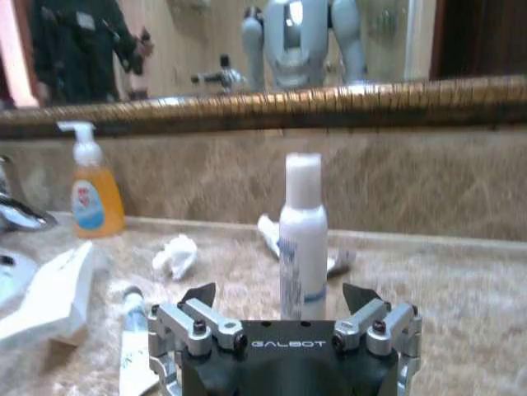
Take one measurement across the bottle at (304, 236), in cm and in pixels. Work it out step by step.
Actual size ≈ 3.5 cm
Opposite edges: (280, 236), (326, 236)
Size in pixels = 326 − 280 = 46 px
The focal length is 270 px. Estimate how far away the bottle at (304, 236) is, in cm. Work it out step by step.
Distance from the camera = focal length × actual size ÷ size in pixels = 270 × 3.5 ÷ 46 = 20.5 cm
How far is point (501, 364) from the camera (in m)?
0.230
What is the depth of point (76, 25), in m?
1.334
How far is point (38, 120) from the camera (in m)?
0.573
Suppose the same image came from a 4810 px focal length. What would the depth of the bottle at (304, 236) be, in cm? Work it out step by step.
Distance from the camera = focal length × actual size ÷ size in pixels = 4810 × 3.5 ÷ 46 = 366.0 cm
